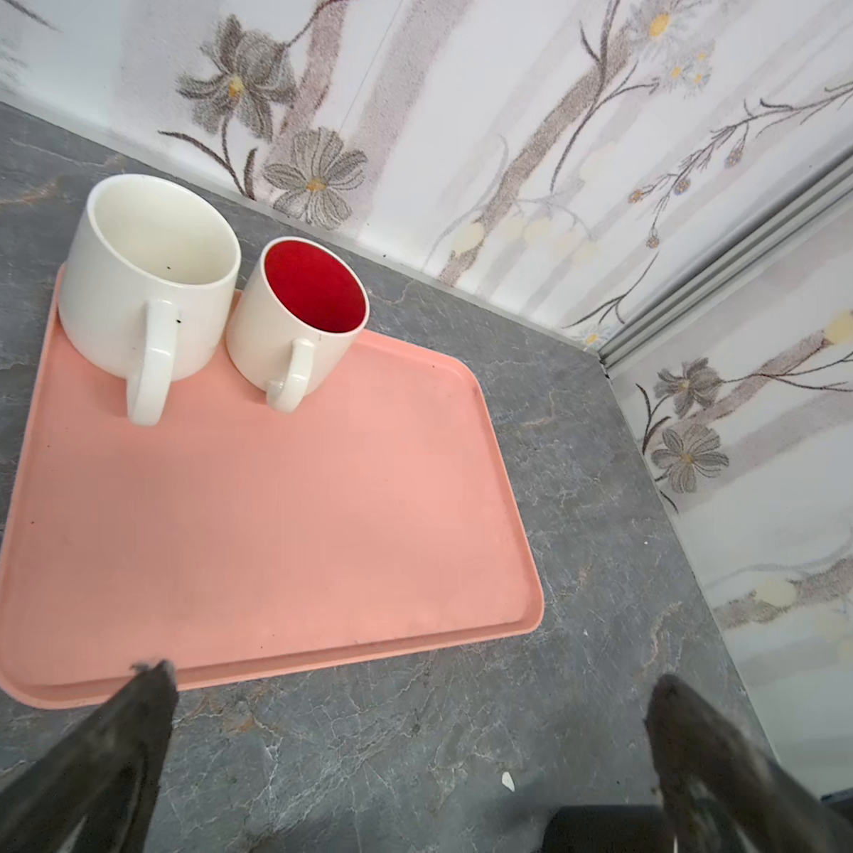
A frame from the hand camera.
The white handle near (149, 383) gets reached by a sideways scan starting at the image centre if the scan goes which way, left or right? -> Left
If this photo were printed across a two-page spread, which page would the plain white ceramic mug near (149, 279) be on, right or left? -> Left
